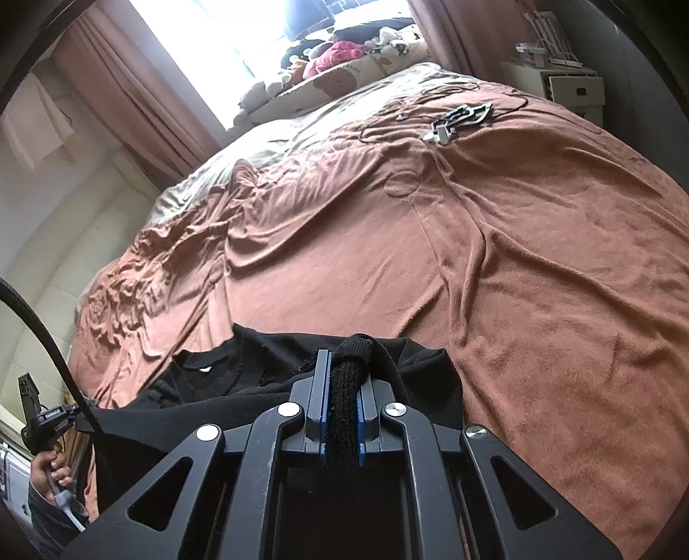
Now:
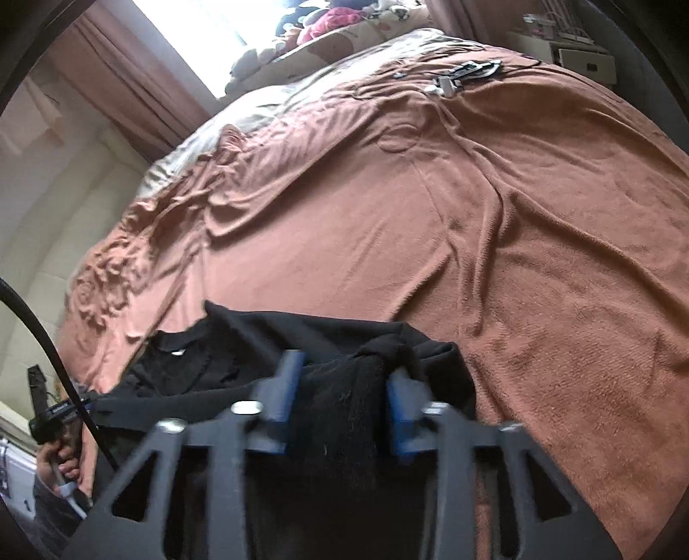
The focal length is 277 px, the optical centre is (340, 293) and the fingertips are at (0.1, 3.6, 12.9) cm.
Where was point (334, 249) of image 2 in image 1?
[349, 281]
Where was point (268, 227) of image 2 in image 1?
[288, 261]
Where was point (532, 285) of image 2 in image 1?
[505, 307]
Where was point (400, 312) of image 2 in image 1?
[404, 331]
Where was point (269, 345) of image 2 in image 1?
[298, 361]
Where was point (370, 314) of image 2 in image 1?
[381, 333]
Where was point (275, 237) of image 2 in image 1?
[295, 270]
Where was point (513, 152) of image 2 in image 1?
[498, 194]
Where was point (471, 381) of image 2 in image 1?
[458, 379]
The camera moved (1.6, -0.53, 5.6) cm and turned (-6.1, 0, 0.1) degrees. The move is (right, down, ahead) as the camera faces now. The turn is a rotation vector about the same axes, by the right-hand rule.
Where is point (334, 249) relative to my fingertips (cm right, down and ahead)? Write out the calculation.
In image 1: (349, 281)
Lens distortion: small
Without the rotation = (349, 281) rotated by (6.1, 0, -0.1) degrees = (349, 251)
Shift in x = 349 - 334 = 15 px
Pixels from centre = 349 - 340 = 9 px
Depth = (focal length × move right - pixels from centre × move ahead) / shift = (277 × 1.6 - 9 × 5.6) / 15 = (443.2 - 50.4) / 15 = 392.8 / 15 = 26.2 cm
Right of the camera = (x - centre x) × depth / focal length = (334 - 340) × 26.2 / 277 = -0.6 cm
Down from the camera = (y - centre y) × depth / focal length = (249 - 293) × 26.2 / 277 = -4.2 cm
Offset = (right, down, depth) - fingertips = (-0.6, -4.2, 26.2) - (0.1, 3.6, 12.9) = (-0.7, -7.8, 13.3) cm
Would the fingertips close on that exact spot? no
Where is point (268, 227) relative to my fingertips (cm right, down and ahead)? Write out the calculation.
In image 1: (288, 261)
Lens distortion: too large to triangulate
Estimated depth ≈ 34.6 cm
Right of the camera ≈ -9.4 cm
Down from the camera ≈ -8.5 cm
Offset = (right, down, depth) - fingertips = (-9.4, -8.5, 34.6) - (0.1, 3.6, 12.9) = (-9.5, -12.1, 21.7) cm
Would the fingertips close on that exact spot? no
